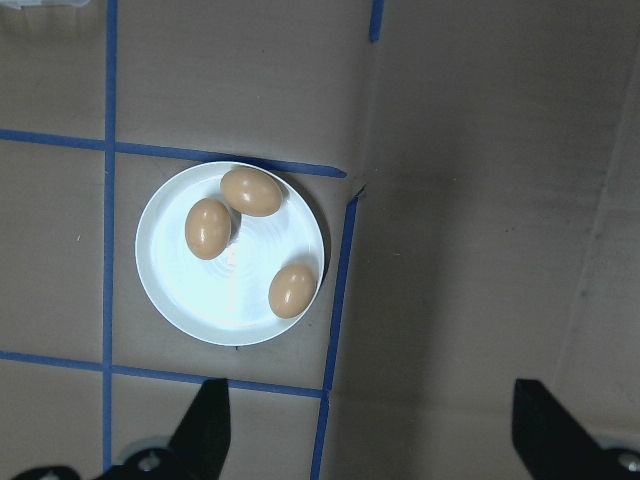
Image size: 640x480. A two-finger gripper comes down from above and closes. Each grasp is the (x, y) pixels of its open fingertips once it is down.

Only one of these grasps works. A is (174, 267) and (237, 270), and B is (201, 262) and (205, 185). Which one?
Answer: B

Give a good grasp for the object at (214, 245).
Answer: [[181, 224], [245, 227]]

